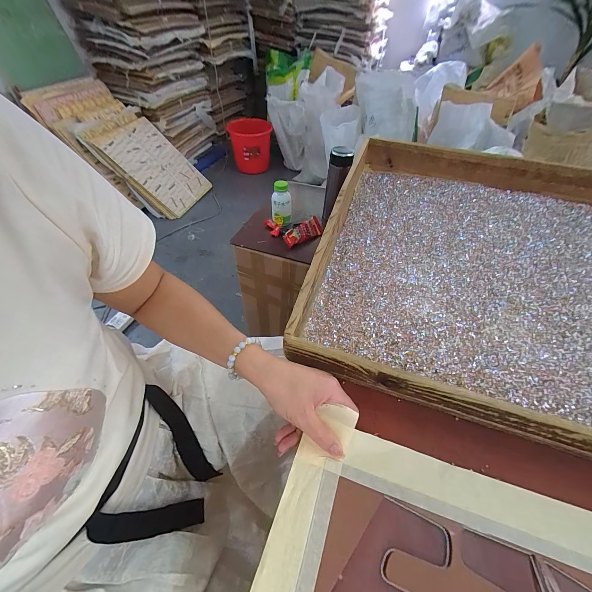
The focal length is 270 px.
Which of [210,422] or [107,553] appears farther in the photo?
[210,422]

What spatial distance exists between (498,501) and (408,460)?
89 millimetres

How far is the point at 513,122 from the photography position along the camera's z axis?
194.1 cm

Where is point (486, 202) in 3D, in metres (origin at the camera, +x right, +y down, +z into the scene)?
(0.423, -0.207, 0.604)

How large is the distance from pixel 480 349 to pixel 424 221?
30.7cm

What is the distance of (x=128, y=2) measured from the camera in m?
1.279

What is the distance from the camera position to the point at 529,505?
0.890 ft

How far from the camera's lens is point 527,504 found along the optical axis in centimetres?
27.2

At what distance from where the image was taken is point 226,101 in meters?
2.359

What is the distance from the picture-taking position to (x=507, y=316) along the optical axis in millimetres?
411

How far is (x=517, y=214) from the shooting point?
0.581 metres

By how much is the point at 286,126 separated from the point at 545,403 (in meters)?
2.213

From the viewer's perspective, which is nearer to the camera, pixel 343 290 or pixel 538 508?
pixel 538 508

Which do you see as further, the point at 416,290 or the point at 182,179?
the point at 182,179

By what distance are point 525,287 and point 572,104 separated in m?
1.133

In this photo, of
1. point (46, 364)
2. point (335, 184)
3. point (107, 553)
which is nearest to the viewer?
point (46, 364)

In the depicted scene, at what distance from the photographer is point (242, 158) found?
212.1 cm

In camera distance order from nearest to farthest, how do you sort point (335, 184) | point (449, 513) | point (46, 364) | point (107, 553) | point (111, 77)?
point (46, 364)
point (449, 513)
point (107, 553)
point (335, 184)
point (111, 77)

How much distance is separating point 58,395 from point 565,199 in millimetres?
930

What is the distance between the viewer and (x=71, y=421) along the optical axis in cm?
21.0

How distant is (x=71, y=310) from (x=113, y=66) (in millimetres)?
2084

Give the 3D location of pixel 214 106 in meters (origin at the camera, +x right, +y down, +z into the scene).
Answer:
(-0.626, -1.467, 2.101)

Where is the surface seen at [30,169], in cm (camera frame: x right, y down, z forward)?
(-16.5, -7.8, 16.9)
